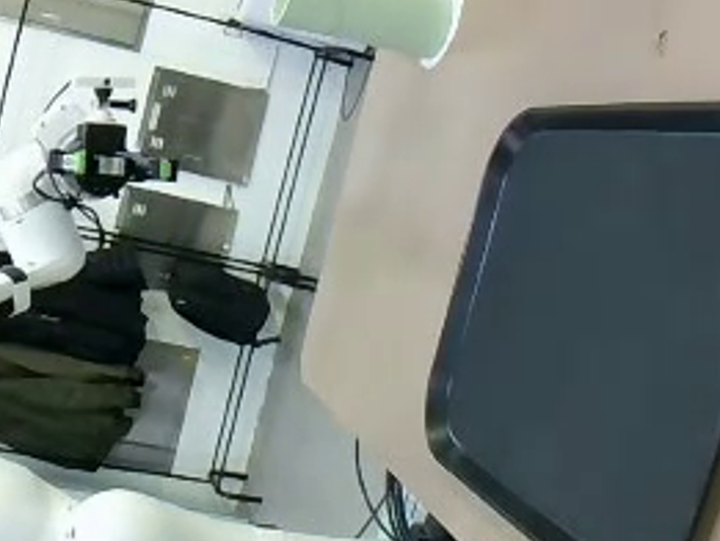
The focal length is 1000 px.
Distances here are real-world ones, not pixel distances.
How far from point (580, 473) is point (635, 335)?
8.7cm

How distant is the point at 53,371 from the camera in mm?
3964

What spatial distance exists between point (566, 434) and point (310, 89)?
13.255ft

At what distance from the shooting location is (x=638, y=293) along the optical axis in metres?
0.555

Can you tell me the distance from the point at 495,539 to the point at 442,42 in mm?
509

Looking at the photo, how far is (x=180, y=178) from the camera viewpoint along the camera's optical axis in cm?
440.3

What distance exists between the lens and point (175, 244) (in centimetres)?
439.0

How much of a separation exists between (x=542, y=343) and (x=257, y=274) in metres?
3.826

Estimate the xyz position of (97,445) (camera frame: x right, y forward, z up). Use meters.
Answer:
(-1.092, 4.036, -0.718)

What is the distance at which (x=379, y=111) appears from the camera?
1087mm

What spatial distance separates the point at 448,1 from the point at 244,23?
3.560 metres

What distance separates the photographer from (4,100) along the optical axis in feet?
13.644

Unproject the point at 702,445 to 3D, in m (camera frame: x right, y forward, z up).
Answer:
(0.169, 0.469, -0.082)

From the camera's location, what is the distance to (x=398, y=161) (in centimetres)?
100.1

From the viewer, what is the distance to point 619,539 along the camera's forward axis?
51.3 cm

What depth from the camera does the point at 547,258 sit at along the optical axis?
2.184ft

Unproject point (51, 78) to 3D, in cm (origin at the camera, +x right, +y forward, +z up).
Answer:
(-133.0, 420.3, 86.4)

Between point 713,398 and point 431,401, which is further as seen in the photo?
point 431,401

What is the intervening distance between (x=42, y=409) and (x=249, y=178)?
4.524 ft
